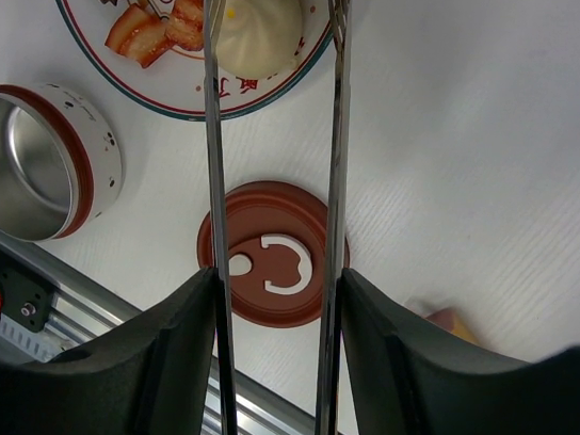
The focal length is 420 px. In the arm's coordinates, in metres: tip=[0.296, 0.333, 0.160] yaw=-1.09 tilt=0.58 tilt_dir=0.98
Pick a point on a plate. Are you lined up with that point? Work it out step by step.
Plate: at (167, 87)
Going straight down, the gripper lands at: (345, 175)
Error right in the image ≈ -0.119 m
Error up in the image ≈ 0.055 m
Image right, in the arm's axes = (cos(yaw), sin(yaw)) = (cos(-1.09), sin(-1.09)) = (0.462, -0.887)
Image up, in the arm's axes = (-sin(yaw), cos(yaw)) = (0.887, 0.462)
Move = error right × image right + error up × image up = -0.119 × (0.462, -0.887) + 0.055 × (0.887, 0.462) = (-0.006, 0.131) m
Goal = tip + move = (0.296, 0.333) + (-0.006, 0.131) = (0.290, 0.464) m
Distance to move = √((-0.006)² + 0.131²) = 0.131 m
Lined up (within 0.02 m)? 0.131 ≥ 0.02, so no
